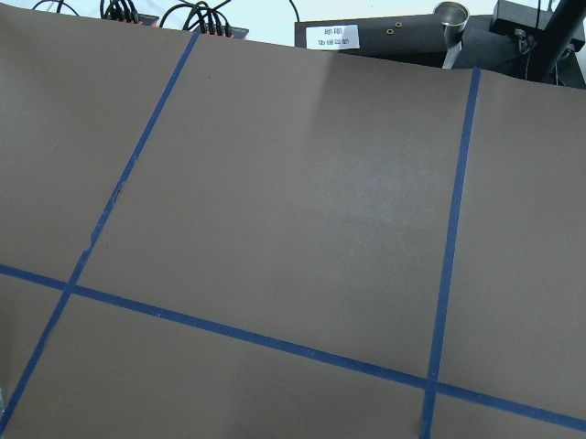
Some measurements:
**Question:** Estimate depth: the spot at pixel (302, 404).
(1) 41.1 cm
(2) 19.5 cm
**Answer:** 1

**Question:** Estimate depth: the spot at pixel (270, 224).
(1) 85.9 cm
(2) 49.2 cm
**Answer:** 2

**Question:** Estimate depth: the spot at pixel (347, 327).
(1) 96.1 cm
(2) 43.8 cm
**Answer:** 2

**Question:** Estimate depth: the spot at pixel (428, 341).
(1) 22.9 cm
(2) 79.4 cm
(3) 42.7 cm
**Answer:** 3

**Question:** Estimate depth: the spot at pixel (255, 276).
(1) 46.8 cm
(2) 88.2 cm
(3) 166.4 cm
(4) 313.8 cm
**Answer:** 1

